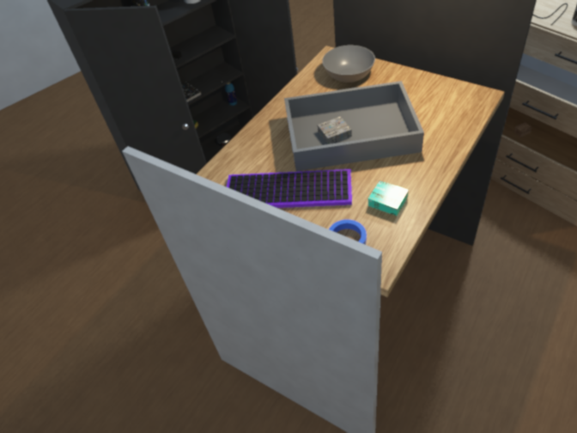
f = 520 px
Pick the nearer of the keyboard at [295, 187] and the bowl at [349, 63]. The keyboard sits closer.
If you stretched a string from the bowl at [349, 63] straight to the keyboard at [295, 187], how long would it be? approx 0.63 m
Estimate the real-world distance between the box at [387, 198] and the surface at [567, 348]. Straight line: 1.21 m.
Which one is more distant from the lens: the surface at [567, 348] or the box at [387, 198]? The surface at [567, 348], I'd say.
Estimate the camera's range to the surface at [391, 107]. Somewhere near 1.66 m.
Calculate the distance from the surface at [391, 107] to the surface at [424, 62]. Around 0.33 m, point to point.
